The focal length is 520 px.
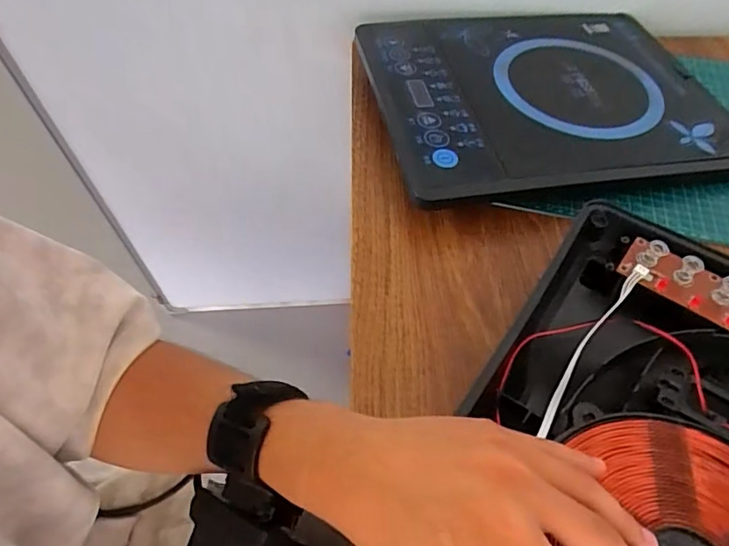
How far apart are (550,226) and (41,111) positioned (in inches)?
28.67

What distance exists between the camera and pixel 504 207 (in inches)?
17.84

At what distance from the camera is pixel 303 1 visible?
589 millimetres

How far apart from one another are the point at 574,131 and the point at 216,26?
51.4 centimetres

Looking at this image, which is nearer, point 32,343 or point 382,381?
point 32,343

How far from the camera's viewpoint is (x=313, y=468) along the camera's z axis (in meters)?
0.25

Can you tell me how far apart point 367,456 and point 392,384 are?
12.1 cm

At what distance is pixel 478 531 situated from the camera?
0.21 m

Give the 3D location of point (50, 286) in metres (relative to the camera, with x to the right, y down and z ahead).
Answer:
(-0.194, 0.008, 0.324)

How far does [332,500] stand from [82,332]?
0.19m

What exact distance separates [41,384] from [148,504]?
0.19 m

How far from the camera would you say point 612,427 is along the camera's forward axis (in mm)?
293

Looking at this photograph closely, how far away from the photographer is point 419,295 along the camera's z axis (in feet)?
1.31

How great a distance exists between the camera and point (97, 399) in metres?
0.32

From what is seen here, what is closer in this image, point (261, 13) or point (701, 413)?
point (701, 413)

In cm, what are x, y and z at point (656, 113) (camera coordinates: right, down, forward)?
(28.6, -15.6, 50.0)

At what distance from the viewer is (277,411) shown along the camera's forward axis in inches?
10.77

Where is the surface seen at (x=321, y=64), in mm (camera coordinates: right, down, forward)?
(-63, -308, 757)

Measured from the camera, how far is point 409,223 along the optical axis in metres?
0.44

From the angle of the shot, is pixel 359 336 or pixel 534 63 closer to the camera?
pixel 359 336

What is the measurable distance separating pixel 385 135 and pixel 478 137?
0.289 feet

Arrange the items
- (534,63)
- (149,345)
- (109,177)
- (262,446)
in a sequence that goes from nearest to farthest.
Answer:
(262,446)
(149,345)
(534,63)
(109,177)

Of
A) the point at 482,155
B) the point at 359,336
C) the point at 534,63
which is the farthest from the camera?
the point at 534,63
